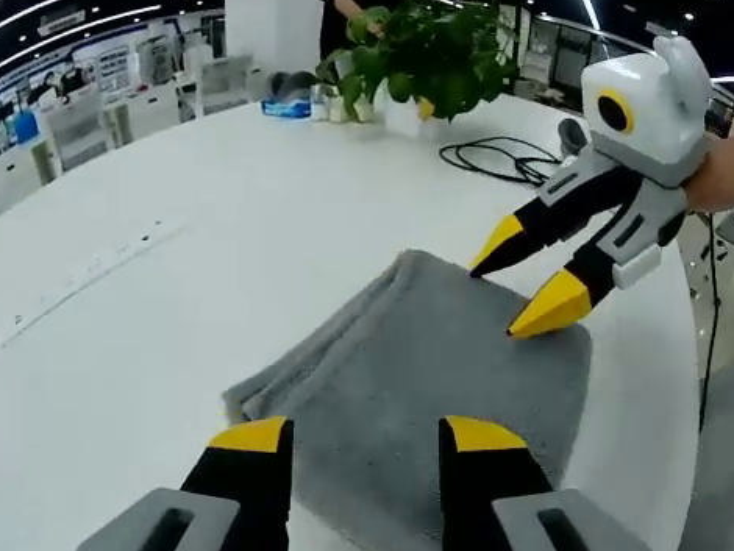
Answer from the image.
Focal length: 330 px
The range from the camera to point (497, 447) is 8.3 centimeters.
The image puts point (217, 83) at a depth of 208.3 centimeters.
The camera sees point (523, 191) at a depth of 46.6 centimeters.
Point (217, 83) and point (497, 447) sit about 280.4 centimeters from each other.
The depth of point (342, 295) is 28.2 centimeters.
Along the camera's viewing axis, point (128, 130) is 181.5 centimeters out.
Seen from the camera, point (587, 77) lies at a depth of 14.6 centimeters.
